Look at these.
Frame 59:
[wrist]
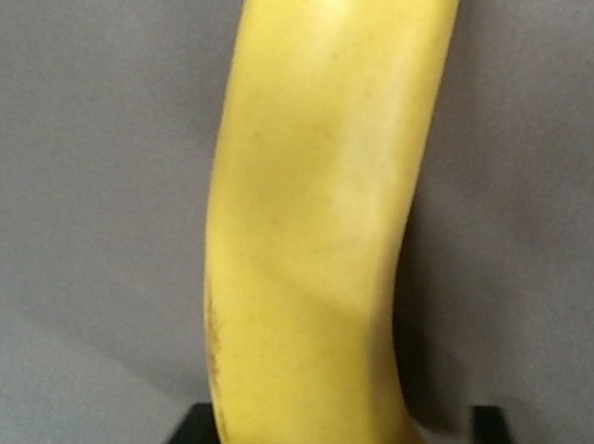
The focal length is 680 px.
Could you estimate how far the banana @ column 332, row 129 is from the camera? 109 millimeters
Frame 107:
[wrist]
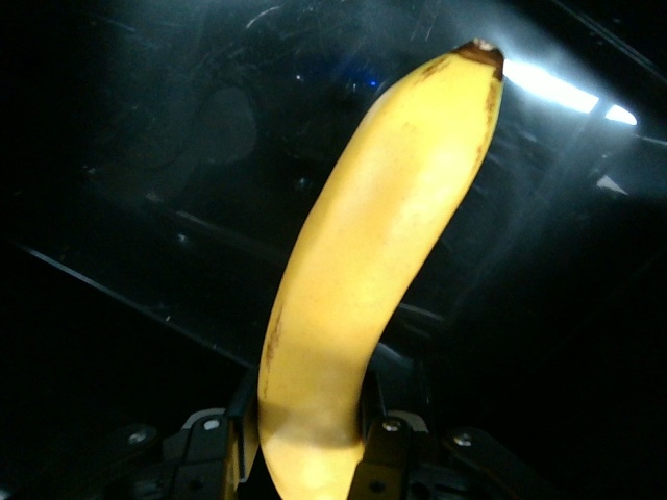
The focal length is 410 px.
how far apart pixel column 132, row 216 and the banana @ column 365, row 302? 140 millimeters
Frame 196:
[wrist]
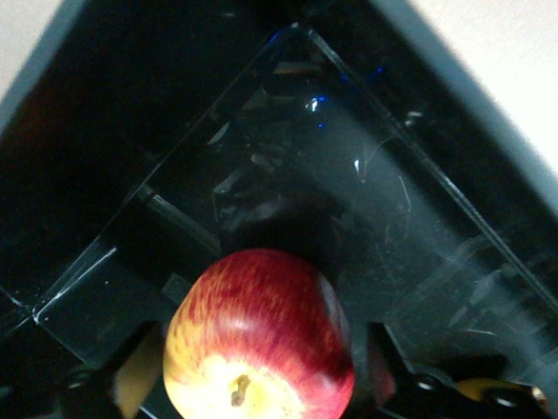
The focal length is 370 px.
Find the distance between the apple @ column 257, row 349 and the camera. 118 millimeters
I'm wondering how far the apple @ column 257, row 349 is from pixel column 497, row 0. 152 millimeters
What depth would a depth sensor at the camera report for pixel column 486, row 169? 153 millimeters
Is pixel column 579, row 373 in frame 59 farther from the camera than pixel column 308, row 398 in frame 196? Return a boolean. true
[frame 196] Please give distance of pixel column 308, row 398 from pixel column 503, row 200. 115 millimeters
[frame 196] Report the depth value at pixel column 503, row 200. 156 millimeters
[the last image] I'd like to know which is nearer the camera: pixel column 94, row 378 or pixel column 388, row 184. pixel column 94, row 378
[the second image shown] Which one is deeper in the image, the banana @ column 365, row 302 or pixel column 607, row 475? pixel column 607, row 475
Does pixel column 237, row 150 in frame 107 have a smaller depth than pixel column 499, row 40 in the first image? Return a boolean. false
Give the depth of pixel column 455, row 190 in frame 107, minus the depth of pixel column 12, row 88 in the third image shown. -68 millimeters
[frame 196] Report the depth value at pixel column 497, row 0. 134 millimeters
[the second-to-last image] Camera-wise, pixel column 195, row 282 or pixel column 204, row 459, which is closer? pixel column 204, row 459
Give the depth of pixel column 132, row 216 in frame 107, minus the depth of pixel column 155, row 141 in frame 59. 40 millimeters
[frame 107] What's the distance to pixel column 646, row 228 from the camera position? 174 millimeters
